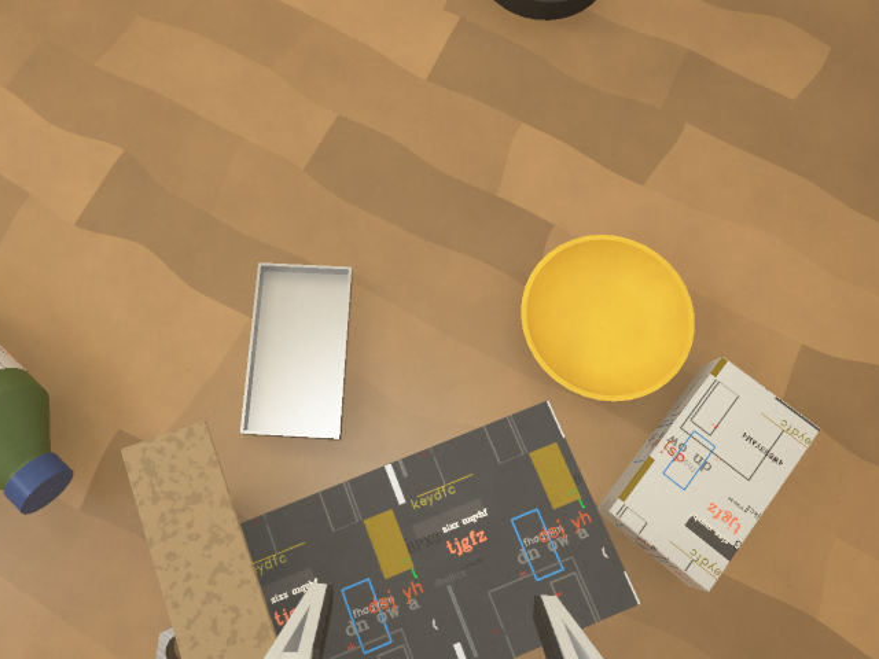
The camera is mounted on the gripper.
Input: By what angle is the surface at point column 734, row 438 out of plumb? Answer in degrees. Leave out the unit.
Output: 90
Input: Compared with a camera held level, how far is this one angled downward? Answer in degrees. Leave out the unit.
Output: 76
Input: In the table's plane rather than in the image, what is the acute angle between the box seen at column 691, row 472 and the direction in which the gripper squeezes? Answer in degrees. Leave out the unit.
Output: 53
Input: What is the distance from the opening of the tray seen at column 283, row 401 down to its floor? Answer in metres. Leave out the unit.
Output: 0.010
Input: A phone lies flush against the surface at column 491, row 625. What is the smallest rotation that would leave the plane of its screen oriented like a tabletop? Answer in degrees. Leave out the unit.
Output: 0
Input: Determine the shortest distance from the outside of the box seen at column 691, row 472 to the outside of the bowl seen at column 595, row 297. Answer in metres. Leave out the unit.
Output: 0.013
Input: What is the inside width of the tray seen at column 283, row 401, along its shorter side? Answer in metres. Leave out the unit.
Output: 0.052
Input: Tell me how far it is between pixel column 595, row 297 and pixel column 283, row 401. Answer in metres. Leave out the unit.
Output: 0.192
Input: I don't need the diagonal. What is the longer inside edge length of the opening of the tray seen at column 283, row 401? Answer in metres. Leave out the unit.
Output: 0.097
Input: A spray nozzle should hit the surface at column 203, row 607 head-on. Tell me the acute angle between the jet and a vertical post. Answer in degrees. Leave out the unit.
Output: 13
